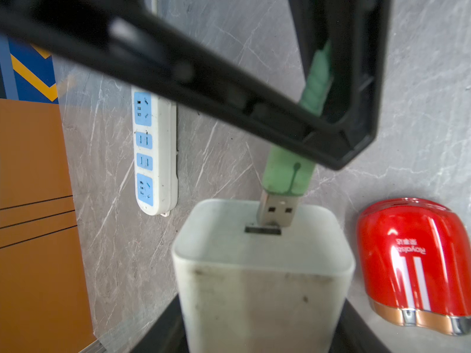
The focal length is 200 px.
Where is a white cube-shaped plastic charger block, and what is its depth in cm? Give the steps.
Position in the image: (258, 260)
Edge pixels: (175, 275), (352, 275)
Span in pixels = 352 − 175 = 177 px
Actual span ≈ 4.9 cm
Depth = focal length × actual span ÷ span in pixels = 200 × 4.9 ÷ 177 = 5.5 cm
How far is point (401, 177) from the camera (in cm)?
13.3
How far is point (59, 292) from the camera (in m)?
0.476
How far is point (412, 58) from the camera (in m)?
0.122
